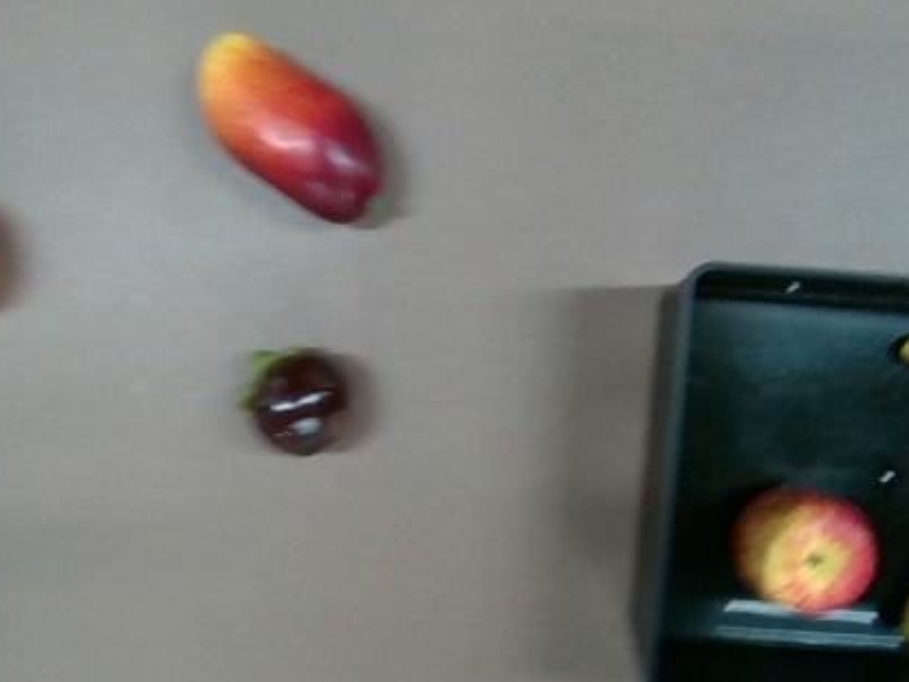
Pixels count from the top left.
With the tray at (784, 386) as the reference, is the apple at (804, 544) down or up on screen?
Down
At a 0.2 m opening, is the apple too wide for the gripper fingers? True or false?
False
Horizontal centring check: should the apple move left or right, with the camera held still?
Left
